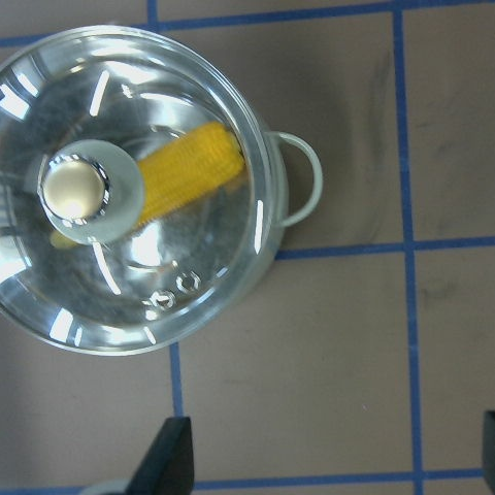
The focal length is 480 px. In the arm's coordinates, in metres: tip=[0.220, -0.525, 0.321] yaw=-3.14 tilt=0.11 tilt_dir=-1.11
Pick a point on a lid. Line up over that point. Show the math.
Lid: at (70, 124)
Spot straight below the gripper: (328, 308)
Error right in the image ≈ -0.200 m
Error up in the image ≈ 0.159 m
Image right, in the arm's axes = (cos(yaw), sin(yaw)) = (cos(-3.14), sin(-3.14)) = (-1.000, -0.002)
Image up, in the arm's axes = (-sin(yaw), cos(yaw)) = (0.002, -1.000)
Move = error right × image right + error up × image up = -0.200 × (-1.000, -0.002) + 0.159 × (0.002, -1.000) = (0.200, -0.159) m
Goal = tip + move = (0.220, -0.525) + (0.200, -0.159) = (0.420, -0.684) m
Length of the move = √(0.200² + (-0.159)²) = 0.256 m
Lined up to begin with (within 0.02 m)? 0.256 ≥ 0.02, so no
